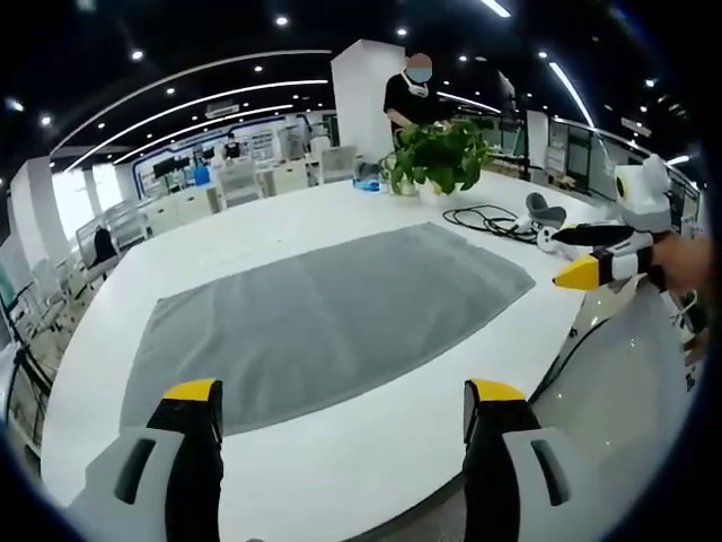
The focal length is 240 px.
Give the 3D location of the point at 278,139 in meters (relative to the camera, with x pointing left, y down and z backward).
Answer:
(1.157, -2.102, -3.146)

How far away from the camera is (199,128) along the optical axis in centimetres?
447.2

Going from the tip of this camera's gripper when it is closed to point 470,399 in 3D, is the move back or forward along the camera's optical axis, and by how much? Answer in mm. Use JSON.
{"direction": "back", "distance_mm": 36}

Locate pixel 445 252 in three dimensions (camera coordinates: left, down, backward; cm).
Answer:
(-19.5, -4.9, -48.1)

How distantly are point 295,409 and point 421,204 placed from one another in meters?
0.732

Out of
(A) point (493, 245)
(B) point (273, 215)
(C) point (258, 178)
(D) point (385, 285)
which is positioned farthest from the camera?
(C) point (258, 178)

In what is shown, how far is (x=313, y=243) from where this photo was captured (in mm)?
567

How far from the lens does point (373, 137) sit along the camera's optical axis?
114.16 inches

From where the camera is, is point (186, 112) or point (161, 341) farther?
point (186, 112)

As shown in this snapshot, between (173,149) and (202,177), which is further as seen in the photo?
(173,149)

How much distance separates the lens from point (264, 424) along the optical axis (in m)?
0.203

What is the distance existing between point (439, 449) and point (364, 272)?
0.320 m

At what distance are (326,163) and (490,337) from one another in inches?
110.17

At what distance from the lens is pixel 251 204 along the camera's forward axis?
1.011m

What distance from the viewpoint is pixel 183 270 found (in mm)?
519

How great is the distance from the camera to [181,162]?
13.464ft

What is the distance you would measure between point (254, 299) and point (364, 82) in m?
3.615

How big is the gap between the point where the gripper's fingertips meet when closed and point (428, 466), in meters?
0.144

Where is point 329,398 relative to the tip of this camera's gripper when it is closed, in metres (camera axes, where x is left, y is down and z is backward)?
(0.022, 0.080, -0.107)

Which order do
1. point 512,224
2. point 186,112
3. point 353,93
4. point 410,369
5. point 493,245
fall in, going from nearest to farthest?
point 410,369 < point 493,245 < point 512,224 < point 353,93 < point 186,112

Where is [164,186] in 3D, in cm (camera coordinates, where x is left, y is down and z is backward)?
(448.9, -210.7, -407.6)

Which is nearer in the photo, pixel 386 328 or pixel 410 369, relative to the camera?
pixel 410 369

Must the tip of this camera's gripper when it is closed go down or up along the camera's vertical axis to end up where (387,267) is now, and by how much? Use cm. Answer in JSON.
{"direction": "up", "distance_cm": 6.6}

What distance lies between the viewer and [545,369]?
0.212m

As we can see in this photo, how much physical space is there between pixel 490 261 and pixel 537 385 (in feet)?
0.960

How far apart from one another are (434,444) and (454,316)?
0.188 m

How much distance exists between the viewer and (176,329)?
328 mm
